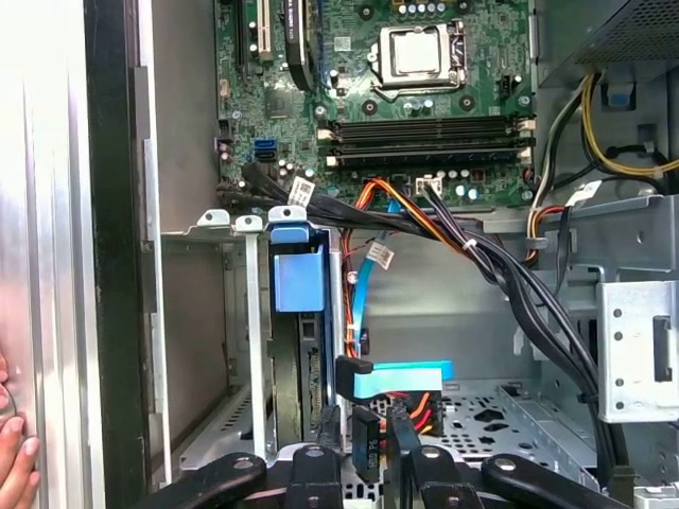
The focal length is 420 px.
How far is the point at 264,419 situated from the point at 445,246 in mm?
209

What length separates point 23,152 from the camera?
36.1 centimetres

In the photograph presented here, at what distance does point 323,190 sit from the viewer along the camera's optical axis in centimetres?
32.8

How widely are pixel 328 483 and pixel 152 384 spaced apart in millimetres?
121

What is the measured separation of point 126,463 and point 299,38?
0.250m

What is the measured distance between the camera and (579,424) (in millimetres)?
267

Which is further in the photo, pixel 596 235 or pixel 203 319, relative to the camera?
pixel 203 319

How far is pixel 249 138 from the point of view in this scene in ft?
1.087

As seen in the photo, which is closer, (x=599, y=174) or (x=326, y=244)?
(x=326, y=244)

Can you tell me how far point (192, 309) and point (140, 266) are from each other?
0.098 metres

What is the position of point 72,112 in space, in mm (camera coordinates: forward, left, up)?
(358, 230, 126)

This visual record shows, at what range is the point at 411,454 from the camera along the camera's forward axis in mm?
110

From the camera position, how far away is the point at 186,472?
0.639 ft

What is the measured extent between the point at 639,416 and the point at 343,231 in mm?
184

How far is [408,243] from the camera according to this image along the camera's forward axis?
1.134 feet

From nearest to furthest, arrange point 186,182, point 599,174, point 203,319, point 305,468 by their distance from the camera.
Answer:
point 305,468, point 186,182, point 203,319, point 599,174

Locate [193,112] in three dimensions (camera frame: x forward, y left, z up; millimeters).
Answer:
(281, 98, 99)

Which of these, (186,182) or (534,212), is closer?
(186,182)

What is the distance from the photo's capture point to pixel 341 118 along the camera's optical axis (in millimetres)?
328

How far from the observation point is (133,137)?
17.8cm

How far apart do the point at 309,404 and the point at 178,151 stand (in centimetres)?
16.7

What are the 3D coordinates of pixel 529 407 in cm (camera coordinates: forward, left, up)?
(30.7, -14.0, -11.0)

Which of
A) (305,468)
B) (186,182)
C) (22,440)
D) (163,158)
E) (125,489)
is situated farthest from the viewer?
(22,440)
